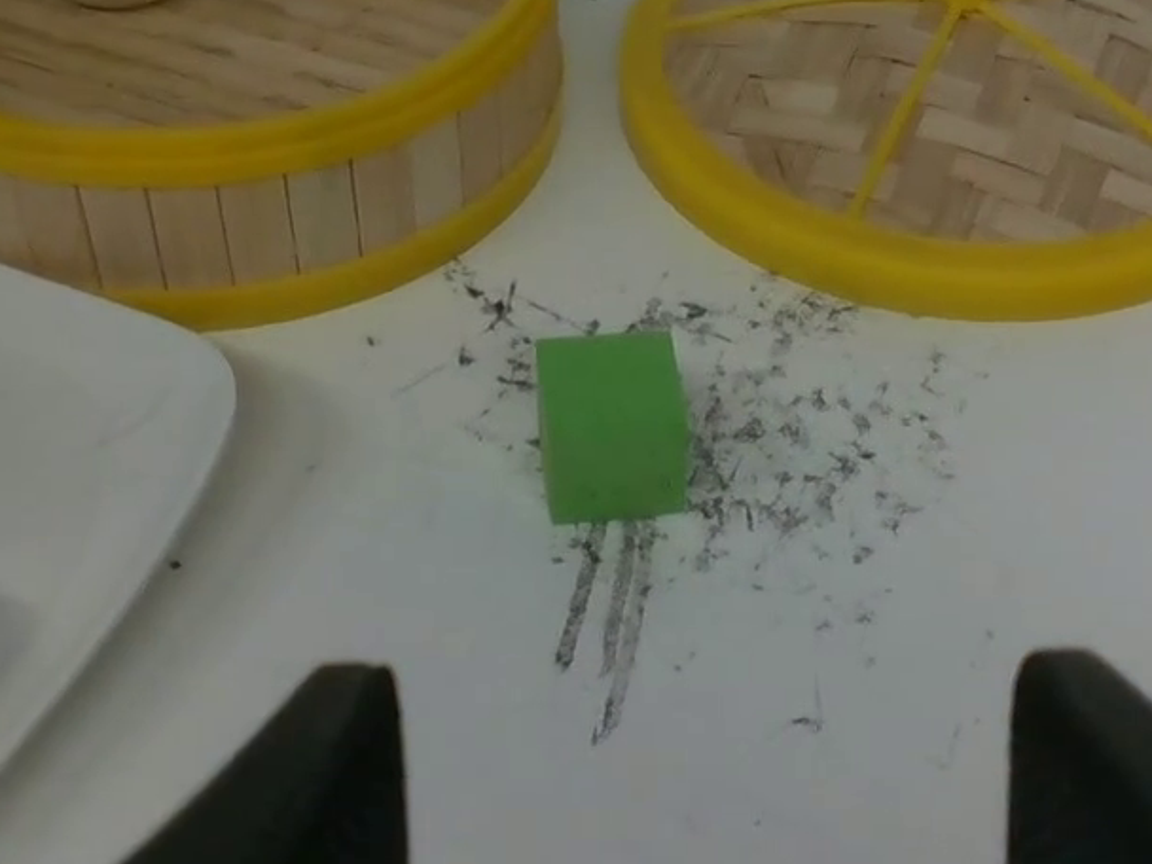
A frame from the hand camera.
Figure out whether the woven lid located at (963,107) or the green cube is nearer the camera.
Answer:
the green cube
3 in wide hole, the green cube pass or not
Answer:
yes
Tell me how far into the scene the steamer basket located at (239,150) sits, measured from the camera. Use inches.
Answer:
17.8 in
